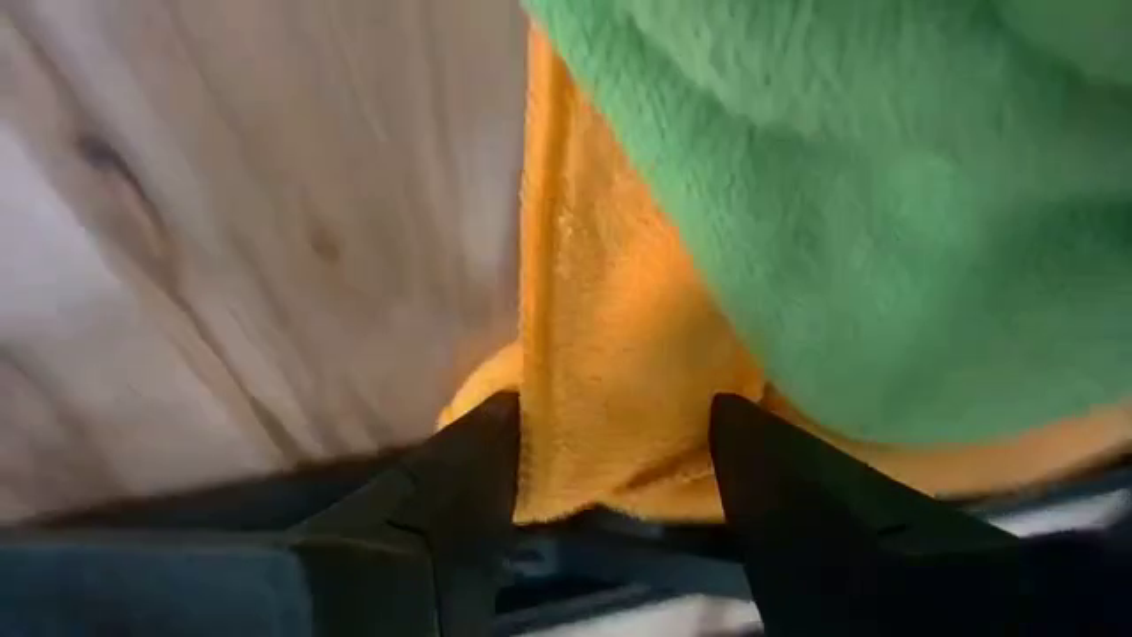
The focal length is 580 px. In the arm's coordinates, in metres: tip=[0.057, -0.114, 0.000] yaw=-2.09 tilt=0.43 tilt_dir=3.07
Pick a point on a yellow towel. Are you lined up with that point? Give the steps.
Yellow towel: at (627, 353)
Where the gripper would land: (621, 418)
Gap right in the picture: about 0.001 m
Gap up in the picture: about 0.014 m
Picture right, in the arm's axes = (cos(yaw), sin(yaw)) = (cos(-2.09), sin(-2.09)) = (-0.496, -0.868)
Picture up, in the arm's axes = (-sin(yaw), cos(yaw)) = (0.868, -0.496)
Move = gap right * picture right + gap up * picture up = 0.001 * (-0.496, -0.868) + 0.014 * (0.868, -0.496) = (0.012, -0.008) m
New position = tip + move = (0.057, -0.114) + (0.012, -0.008) = (0.069, -0.122) m
Distance to move = sqrt(0.012^2 + (-0.008)^2) = 0.014 m
Lined up (within 0.02 m)? 0.014 < 0.02, so yes
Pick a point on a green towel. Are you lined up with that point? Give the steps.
Green towel: at (878, 142)
Where the gripper would land: (621, 418)
Gap right in the picture: about 0.038 m
Gap up in the picture: about 0.050 m
Picture right, in the arm's axes = (cos(yaw), sin(yaw)) = (cos(-2.09), sin(-2.09)) = (-0.496, -0.868)
Picture up, in the arm's axes = (-sin(yaw), cos(yaw)) = (0.868, -0.496)
Move = gap right * picture right + gap up * picture up = 0.038 * (-0.496, -0.868) + 0.050 * (0.868, -0.496) = (0.025, -0.058) m
New position = tip + move = (0.057, -0.114) + (0.025, -0.058) = (0.082, -0.172) m
Distance to move = sqrt(0.025^2 + (-0.058)^2) = 0.063 m
Lined up (within 0.02 m)? 0.063 >= 0.02, so no
